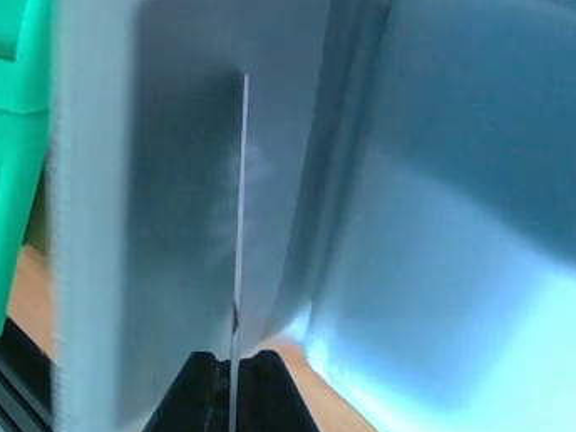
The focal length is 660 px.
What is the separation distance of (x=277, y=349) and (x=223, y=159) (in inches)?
3.32

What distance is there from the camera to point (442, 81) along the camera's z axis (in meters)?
0.110

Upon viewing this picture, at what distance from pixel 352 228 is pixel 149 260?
0.047m

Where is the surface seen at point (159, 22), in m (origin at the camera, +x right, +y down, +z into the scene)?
(-0.017, -0.026, 0.084)

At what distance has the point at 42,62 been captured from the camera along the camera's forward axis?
15.0 cm

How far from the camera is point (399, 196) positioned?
125 mm

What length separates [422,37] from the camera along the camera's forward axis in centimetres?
10.9

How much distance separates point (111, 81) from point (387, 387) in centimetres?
9.2

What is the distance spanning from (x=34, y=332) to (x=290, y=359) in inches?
6.06

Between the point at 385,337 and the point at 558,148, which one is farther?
the point at 385,337

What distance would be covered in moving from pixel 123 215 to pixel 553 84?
0.219 feet

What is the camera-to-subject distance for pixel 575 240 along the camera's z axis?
10.7cm

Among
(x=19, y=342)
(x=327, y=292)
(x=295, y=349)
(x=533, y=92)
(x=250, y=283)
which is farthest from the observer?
(x=19, y=342)

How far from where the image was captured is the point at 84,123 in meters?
0.083

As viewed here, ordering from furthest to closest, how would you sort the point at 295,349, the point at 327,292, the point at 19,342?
the point at 19,342 > the point at 295,349 > the point at 327,292

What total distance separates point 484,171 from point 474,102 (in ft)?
0.039

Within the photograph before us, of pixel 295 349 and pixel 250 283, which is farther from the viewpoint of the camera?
pixel 295 349

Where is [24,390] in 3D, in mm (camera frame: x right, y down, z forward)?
(-129, 86, 319)

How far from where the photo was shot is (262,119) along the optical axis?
10.9 cm

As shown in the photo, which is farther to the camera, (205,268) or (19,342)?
(19,342)

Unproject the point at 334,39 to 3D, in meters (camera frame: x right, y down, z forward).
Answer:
(0.008, -0.031, 0.115)

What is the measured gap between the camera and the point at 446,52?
0.108 meters

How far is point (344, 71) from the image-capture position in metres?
0.120
